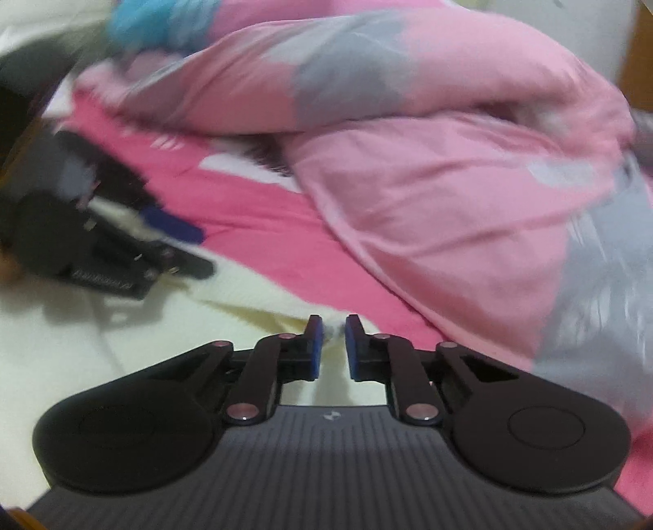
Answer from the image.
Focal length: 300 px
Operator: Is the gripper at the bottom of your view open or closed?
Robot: It is slightly open, with a narrow gap between the fingertips.
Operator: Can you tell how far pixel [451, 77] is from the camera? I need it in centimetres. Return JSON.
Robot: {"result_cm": 28.8}
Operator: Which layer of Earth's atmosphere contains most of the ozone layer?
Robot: The stratosphere
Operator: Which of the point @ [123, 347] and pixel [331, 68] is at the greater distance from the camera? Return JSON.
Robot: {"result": "pixel [331, 68]"}
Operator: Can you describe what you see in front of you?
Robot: A black gripper with blue-lined fingertips reaches in from the bottom of the view, over a cream-coloured surface. Ahead of it are bright pink fabric and a rumpled pink and grey cloth that looks like bedding. Another dark gripper comes in from the left, slightly blurred.
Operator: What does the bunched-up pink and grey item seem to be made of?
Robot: Soft fabric
